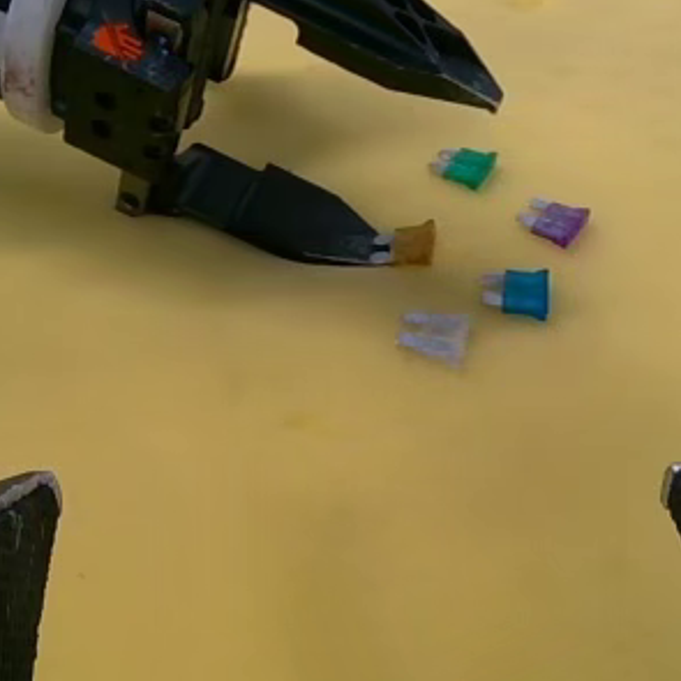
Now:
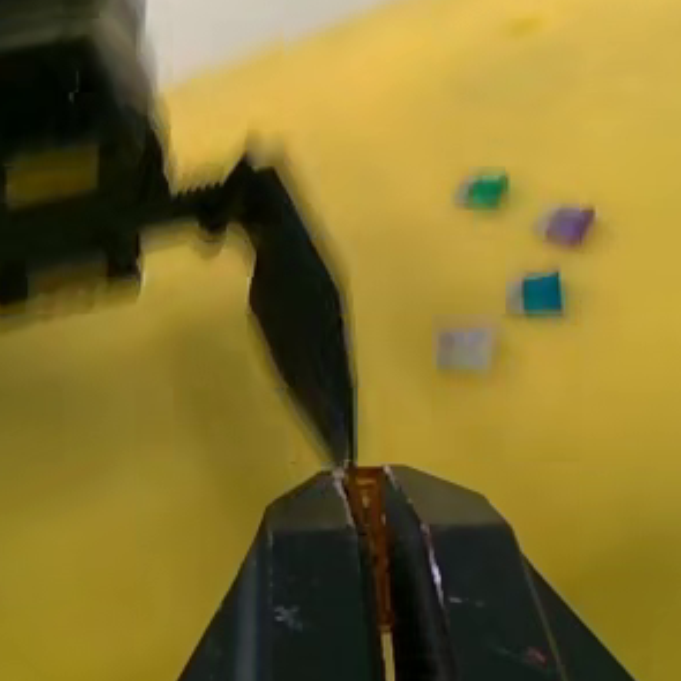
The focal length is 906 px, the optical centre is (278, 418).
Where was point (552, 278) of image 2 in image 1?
[542, 273]
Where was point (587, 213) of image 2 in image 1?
[582, 212]
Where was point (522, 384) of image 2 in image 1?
[498, 387]
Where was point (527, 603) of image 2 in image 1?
on the gripper
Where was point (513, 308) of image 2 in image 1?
[493, 298]
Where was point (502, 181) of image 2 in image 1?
[489, 158]
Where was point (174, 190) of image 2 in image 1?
moved
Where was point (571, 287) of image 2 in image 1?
[558, 288]
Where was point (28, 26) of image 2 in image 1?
out of view
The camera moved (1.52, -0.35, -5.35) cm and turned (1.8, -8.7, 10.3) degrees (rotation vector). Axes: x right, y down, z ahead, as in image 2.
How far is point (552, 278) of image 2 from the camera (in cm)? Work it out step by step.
Match in image 1: (542, 273)
Lens distortion: small
Without the rotation = (542, 273) rotated by (-1.8, 8.7, -10.3) degrees = (667, 235)
Parallax in x = 667 - 552 = 115 px
Pixels from centre = 667 - 278 = 389 px
Depth = (focal length * move right - pixels from centre * move ahead) / parallax = (906 * 1.52 - 389 * (-5.35)) / 115 = (1377.12 - (-2081.15)) / 115 = 3458.27 / 115 = 30.1 cm
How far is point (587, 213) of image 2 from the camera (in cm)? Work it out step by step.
Match in image 1: (582, 212)
Lens distortion: small
Without the rotation = (582, 212) rotated by (-1.8, 8.7, -10.3) degrees = (698, 163)
Parallax in x = 698 - 587 = 111 px
Pixels from centre = 698 - 278 = 420 px
Depth = (focal length * move right - pixels from centre * move ahead) / parallax = (906 * 1.52 - 420 * (-5.35)) / 111 = (1377.12 - (-2247)) / 111 = 3624.12 / 111 = 32.6 cm
